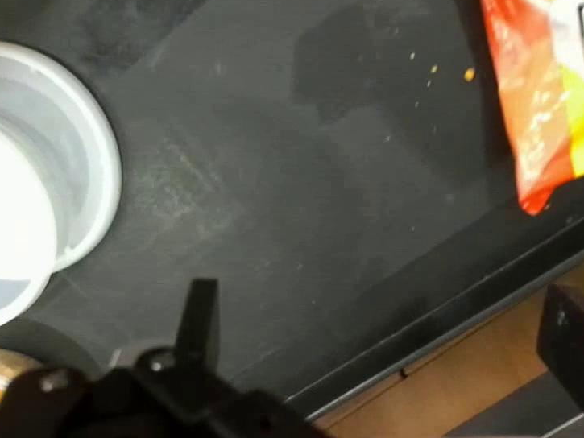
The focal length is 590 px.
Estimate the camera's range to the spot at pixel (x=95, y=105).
0.280 metres
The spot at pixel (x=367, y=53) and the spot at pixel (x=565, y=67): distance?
0.083 metres
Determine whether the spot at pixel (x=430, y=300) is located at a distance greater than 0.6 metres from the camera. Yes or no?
no
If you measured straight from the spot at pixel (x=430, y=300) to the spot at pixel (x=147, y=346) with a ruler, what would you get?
0.156 metres
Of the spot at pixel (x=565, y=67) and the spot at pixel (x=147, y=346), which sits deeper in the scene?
the spot at pixel (x=147, y=346)
